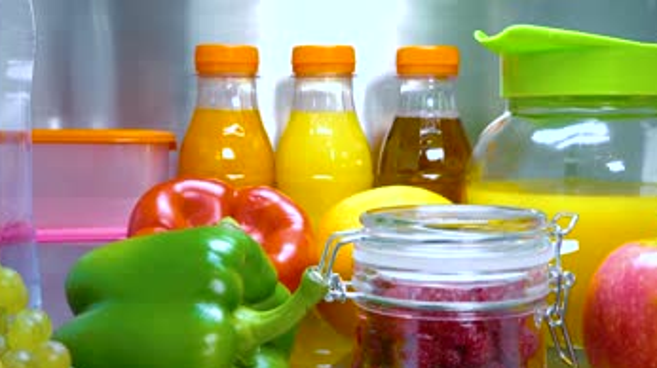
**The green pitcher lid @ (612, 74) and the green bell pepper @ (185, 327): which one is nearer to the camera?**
the green bell pepper

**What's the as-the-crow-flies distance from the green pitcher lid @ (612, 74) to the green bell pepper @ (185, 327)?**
248 millimetres

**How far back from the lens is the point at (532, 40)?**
767 millimetres

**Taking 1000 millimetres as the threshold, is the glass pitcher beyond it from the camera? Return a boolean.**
false

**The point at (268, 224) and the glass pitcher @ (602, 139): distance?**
171 millimetres

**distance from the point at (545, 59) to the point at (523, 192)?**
67 millimetres

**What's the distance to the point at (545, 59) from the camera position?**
780 millimetres

